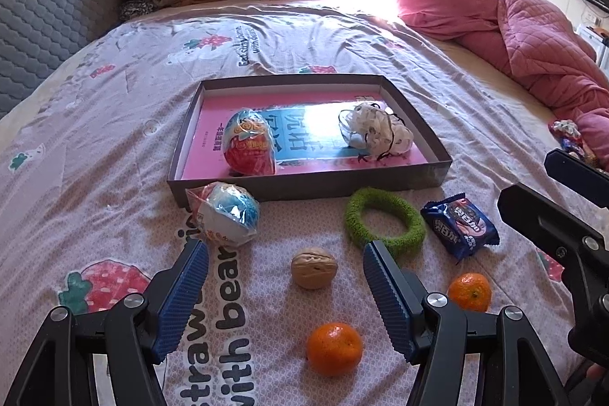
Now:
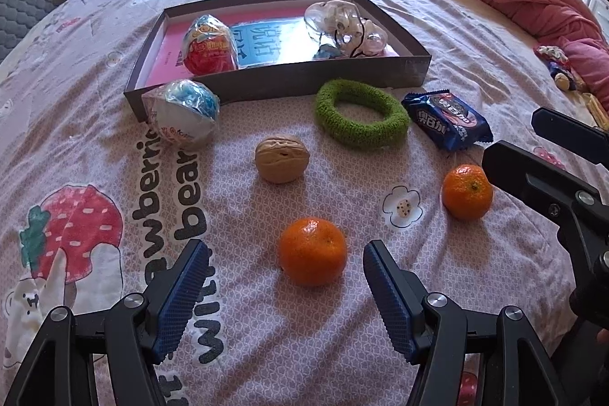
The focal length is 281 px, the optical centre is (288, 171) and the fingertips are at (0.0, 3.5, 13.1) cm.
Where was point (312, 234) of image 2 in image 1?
[336, 339]
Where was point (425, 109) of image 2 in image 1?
[441, 218]
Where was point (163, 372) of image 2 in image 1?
out of view
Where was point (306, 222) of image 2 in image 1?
[332, 327]
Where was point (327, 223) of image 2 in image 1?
[349, 327]
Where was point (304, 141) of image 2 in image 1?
[333, 250]
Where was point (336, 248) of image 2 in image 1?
[355, 349]
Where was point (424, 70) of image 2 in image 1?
[444, 173]
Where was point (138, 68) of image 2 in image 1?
[178, 152]
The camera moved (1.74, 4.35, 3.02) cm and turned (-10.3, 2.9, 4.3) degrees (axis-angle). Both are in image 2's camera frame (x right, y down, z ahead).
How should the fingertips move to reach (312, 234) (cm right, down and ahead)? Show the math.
In image 1: (336, 339)
Lens distortion: too large to triangulate
Depth ≈ 14.5 cm
Right of the camera ≈ 1.2 cm
Down from the camera ≈ 3.4 cm
From the fingertips = (right, down, depth) - fingertips = (1.2, 3.4, 14.5) - (0.0, 3.5, 13.1) = (1.2, -0.1, 1.4) cm
Between the fingers? maybe
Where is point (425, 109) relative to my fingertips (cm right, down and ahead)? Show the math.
In image 1: (441, 218)
Lens distortion: too large to triangulate
Depth ≈ 21.1 cm
Right of the camera ≈ 11.4 cm
Down from the camera ≈ -5.2 cm
From the fingertips = (right, down, depth) - fingertips = (11.4, -5.2, 21.1) - (0.0, 3.5, 13.1) = (11.4, -8.7, 8.0) cm
Between the fingers? no
